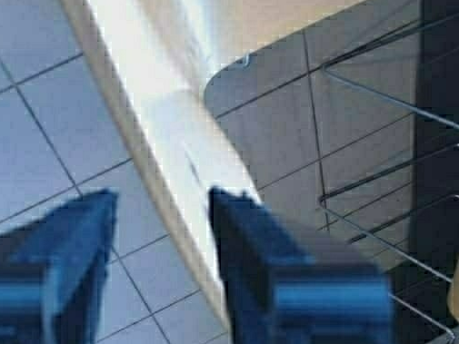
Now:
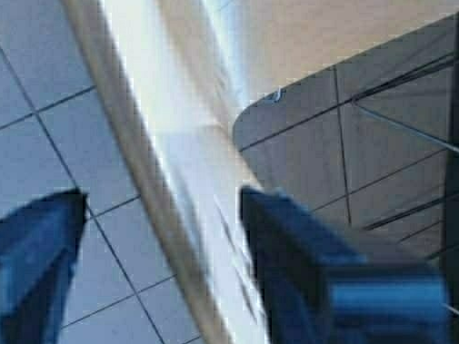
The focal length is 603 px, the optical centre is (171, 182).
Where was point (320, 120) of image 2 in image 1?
[291, 85]
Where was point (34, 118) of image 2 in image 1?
[13, 90]
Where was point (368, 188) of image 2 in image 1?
[340, 151]
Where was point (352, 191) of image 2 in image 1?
[324, 155]
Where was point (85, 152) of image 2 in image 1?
[65, 122]
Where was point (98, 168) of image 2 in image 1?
[78, 138]
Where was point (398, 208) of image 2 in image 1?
[370, 170]
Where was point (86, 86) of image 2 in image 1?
[65, 57]
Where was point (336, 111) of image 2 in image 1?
[307, 76]
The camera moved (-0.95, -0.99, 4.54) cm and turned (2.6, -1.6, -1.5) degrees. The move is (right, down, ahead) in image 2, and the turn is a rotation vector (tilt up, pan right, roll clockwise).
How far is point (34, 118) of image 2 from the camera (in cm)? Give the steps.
In image 1: (13, 90)
Lens distortion: small
With the camera's turn undone = (13, 90) rotated by (-2.6, 1.6, 1.5) degrees = (34, 115)
Disparity in y = 115 − 118 = -3 px, too small to triangulate
Depth by eye ≈ 106.6 cm
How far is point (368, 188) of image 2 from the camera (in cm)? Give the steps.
In image 1: (340, 151)
Lens distortion: small
With the camera's turn undone = (340, 151) rotated by (-2.6, 1.6, 1.5) degrees = (359, 183)
Disparity in x = 359 − 368 = -9 px, too small to triangulate
Depth by eye ≈ 147.5 cm
